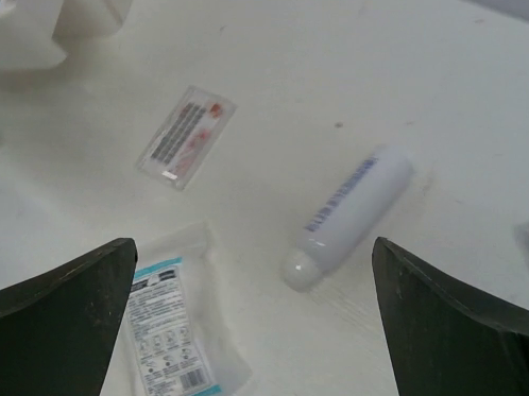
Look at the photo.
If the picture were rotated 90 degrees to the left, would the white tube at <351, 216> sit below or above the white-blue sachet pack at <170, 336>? Above
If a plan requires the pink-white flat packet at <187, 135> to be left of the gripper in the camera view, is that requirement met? Yes
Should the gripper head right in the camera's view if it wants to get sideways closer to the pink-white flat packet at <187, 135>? No
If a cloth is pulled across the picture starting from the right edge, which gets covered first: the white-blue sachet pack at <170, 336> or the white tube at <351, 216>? The white tube
